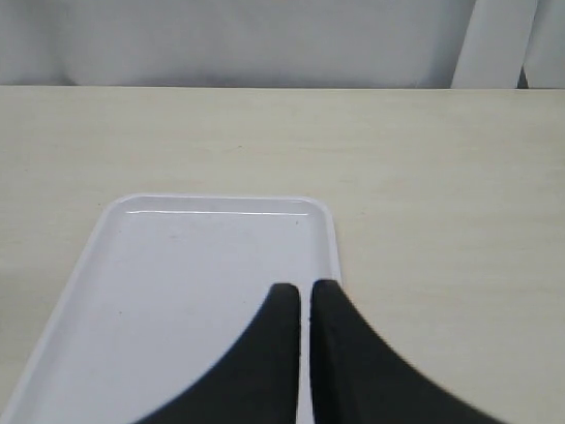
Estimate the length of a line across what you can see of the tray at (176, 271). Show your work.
True size ≈ 24.7 cm
Edge pixels: (19, 380), (316, 201)
Apparent size = √((316 - 19)² + (380 - 201)²) = 347 px
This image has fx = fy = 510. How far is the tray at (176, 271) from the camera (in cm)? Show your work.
Depth = focal length · true size / apparent size = 510 · 24.7 / 347 = 36.3 cm
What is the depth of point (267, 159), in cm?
50.3
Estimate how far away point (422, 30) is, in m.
0.610
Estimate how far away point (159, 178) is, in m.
0.471
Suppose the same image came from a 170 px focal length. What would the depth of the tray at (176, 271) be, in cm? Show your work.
Depth = focal length · true size / apparent size = 170 · 24.7 / 347 = 12.1 cm
